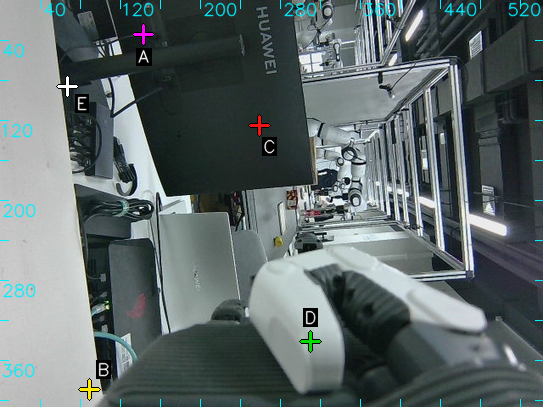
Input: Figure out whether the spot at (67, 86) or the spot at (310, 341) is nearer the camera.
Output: the spot at (310, 341)
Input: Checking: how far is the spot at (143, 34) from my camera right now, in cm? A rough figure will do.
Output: 72 centimeters
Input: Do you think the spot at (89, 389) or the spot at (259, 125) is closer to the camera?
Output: the spot at (89, 389)
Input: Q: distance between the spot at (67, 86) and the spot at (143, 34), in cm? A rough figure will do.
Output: 16 centimeters
